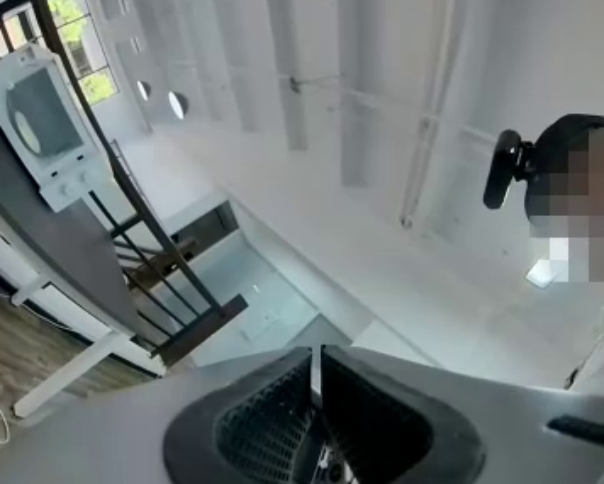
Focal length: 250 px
Q: Which of point (513, 24) and point (487, 218) is at the greater distance from the camera?
A: That's point (487, 218).
Q: In this image, is point (353, 128) over 800 centimetres away from the camera? (yes/no)
A: No
Q: What is the distance between the camera and point (430, 60) (cm)? No need to be exact.
A: Depth: 186 centimetres.
Q: Pick the nearer of point (321, 330) and point (425, 31).
A: Point (425, 31), by the look of it.
Q: what is distance of point (267, 53) to the camera
Report lengths in cm. No need to be exact.
A: Roughly 369 centimetres.
Q: Distance, point (513, 24) to point (321, 330) (cm)? No need to be exact.
A: ~509 centimetres
